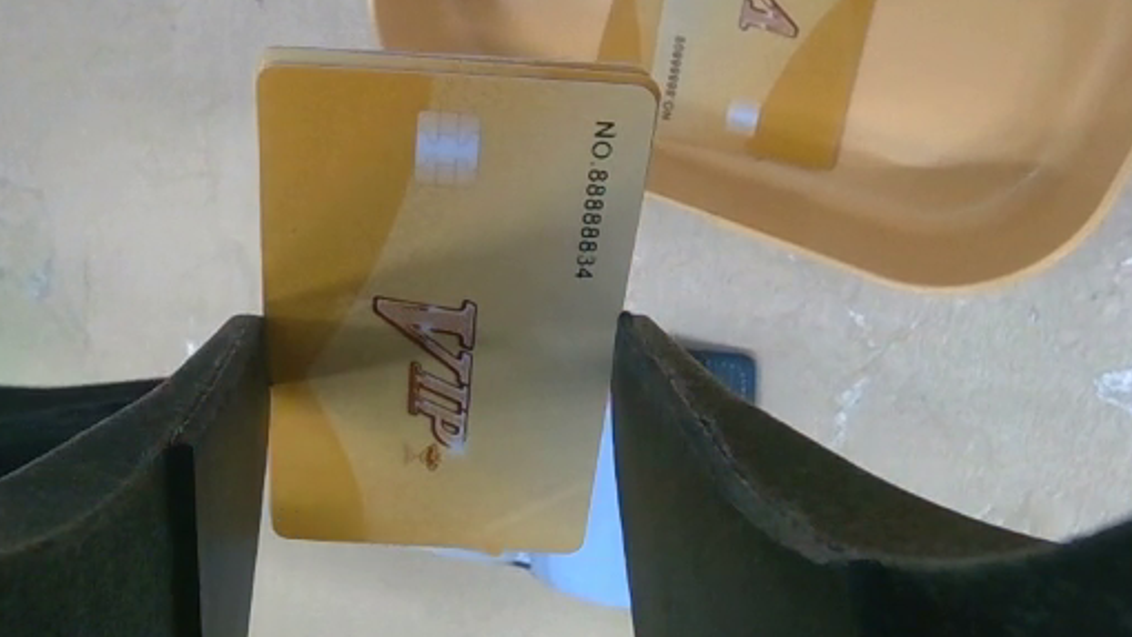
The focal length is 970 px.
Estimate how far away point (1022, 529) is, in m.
0.287
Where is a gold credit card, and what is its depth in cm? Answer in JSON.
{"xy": [456, 354], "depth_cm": 14.8}
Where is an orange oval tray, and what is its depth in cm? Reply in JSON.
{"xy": [1050, 220], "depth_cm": 23.0}
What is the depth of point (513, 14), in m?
0.295
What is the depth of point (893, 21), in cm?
24.9
